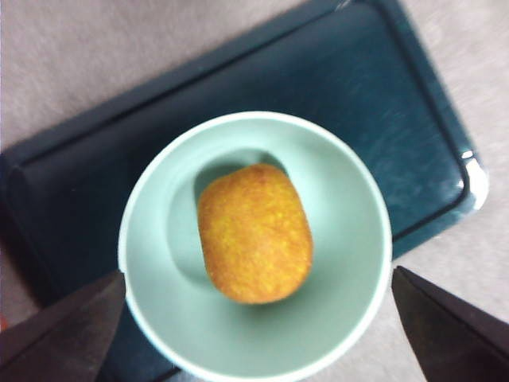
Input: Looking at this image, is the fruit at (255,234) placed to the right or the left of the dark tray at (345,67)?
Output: left
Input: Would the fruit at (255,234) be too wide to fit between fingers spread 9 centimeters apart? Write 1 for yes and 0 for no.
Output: 0
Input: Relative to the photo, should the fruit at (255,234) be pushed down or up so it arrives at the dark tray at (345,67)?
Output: up
